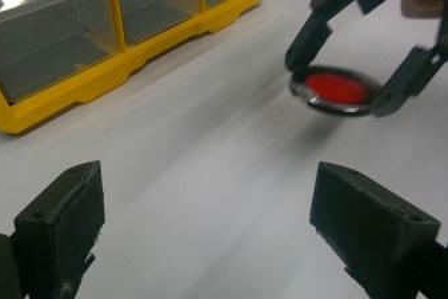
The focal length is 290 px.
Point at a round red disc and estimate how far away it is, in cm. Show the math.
Pixel: (340, 90)
Opposite edges: (306, 81), (367, 96)
Apparent size = sqrt((367 - 306)^2 + (96 - 81)^2) = 63 px
Real size ≈ 4.0 cm
Depth = focal length * real size / apparent size = 290 * 4.0 / 63 = 18.4 cm
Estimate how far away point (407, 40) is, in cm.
36.1
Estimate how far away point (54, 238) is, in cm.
6.7
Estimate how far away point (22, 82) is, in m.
0.238
